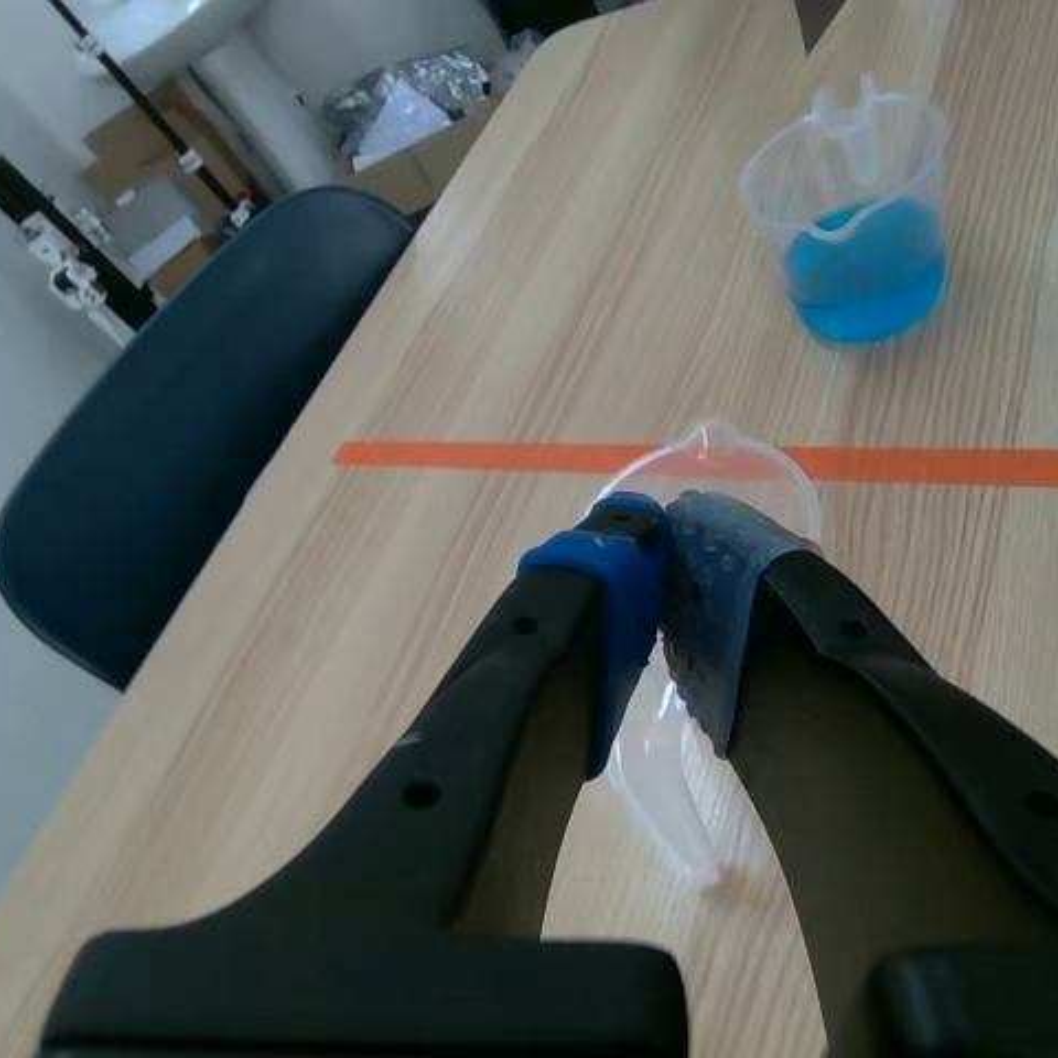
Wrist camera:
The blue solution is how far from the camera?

Looking through the camera, the blue solution is about 0.403 m away.

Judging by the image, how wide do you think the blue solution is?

To fit around the blue solution, the fingers should spread 0.070 m.

